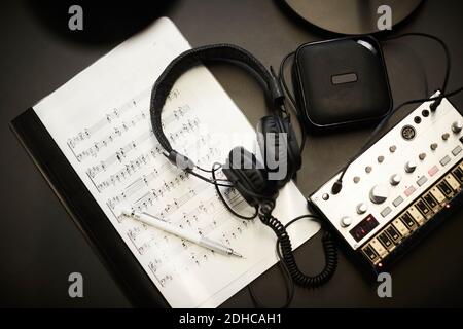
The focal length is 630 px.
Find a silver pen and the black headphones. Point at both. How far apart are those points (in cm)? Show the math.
Silver pen: pixel (180, 232), depth ≈ 70.7 cm
Black headphones: pixel (245, 159), depth ≈ 66.9 cm
Gap across the image ≈ 10.8 cm
Depth gap = 70.7 − 66.9 = 3.8 cm
Straight-line distance = √(gap across the image² + depth gap²) = √(10.8² + 3.8²) = 11.4 cm
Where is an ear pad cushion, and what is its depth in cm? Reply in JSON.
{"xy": [279, 146], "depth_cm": 66.4}
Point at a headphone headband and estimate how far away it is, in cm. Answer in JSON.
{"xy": [198, 60], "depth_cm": 73.1}
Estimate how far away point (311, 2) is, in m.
0.72
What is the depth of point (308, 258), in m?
0.71
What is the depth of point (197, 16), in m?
0.74
